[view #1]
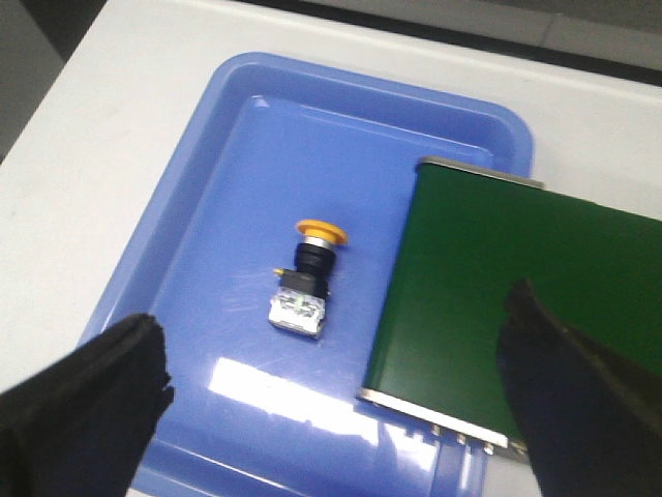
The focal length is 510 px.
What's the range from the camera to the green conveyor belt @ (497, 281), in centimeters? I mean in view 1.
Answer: Close to 30.7 cm.
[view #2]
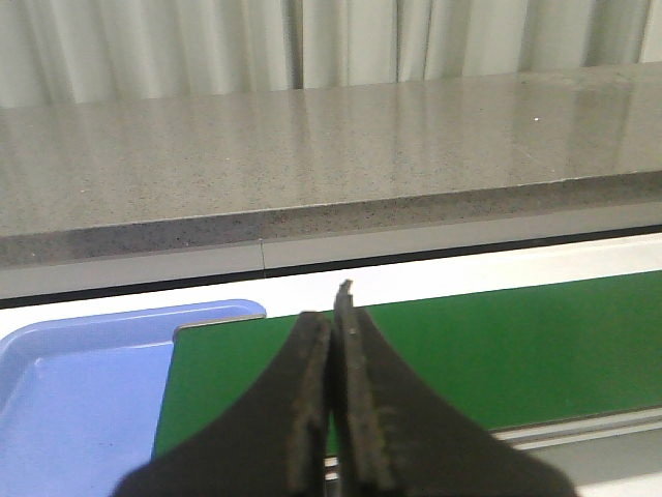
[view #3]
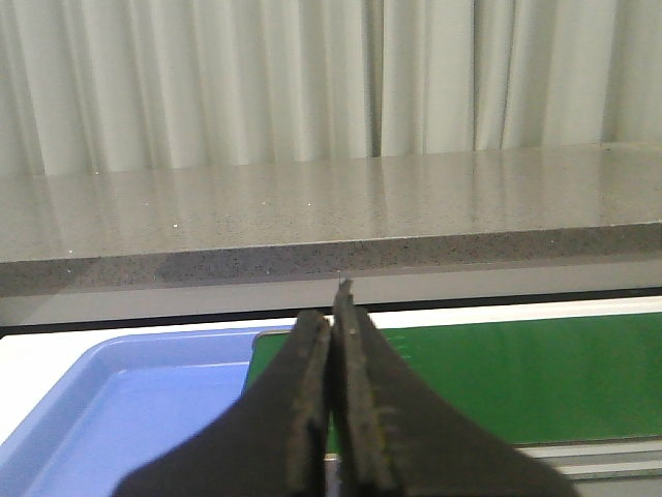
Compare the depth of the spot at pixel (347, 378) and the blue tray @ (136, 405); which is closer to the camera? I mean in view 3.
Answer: Should be the spot at pixel (347, 378).
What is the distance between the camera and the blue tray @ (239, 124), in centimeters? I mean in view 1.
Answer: Depth: 43.9 cm.
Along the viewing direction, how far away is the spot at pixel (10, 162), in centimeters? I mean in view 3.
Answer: Maybe 111.0 cm.
